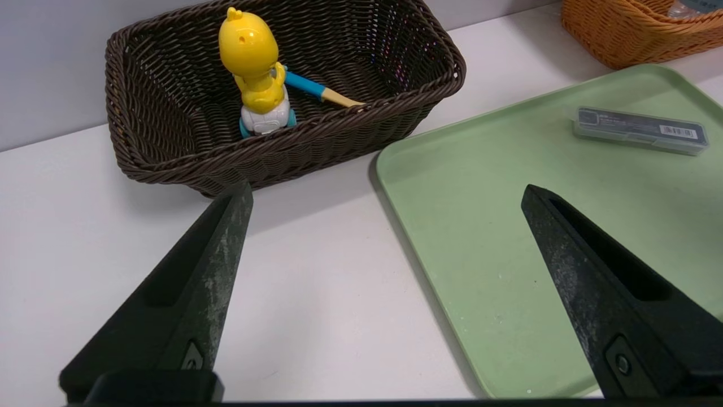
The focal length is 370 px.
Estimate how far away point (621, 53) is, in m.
0.423
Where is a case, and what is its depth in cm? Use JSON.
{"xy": [640, 130], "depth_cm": 37.3}
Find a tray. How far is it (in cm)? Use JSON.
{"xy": [496, 237], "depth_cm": 33.6}
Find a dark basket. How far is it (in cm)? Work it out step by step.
Location: (294, 142)
Edge pixels: (107, 120), (459, 51)
Size in the image = sqrt((459 - 107)**2 + (120 - 51)**2) = 359 px
Physical size ~ 30.4 cm
Distance = focal length * physical size / size in the image = 370 * 30.4 / 359 = 31.3 cm
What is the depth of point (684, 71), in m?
0.439
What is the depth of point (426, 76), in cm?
35.7
